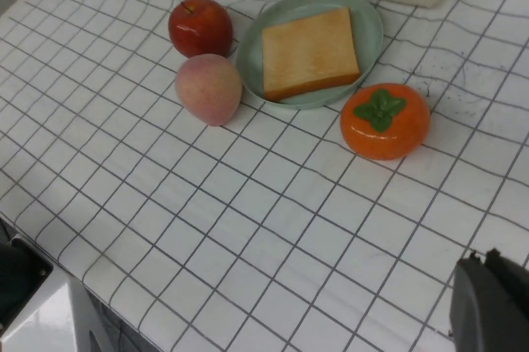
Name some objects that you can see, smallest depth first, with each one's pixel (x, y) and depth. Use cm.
- orange persimmon: [382, 121], 42.9 cm
- pink peach: [208, 86], 49.5 cm
- bread slice: [317, 52], 52.4 cm
- red apple: [196, 27], 55.5 cm
- light green plate: [367, 28], 56.0 cm

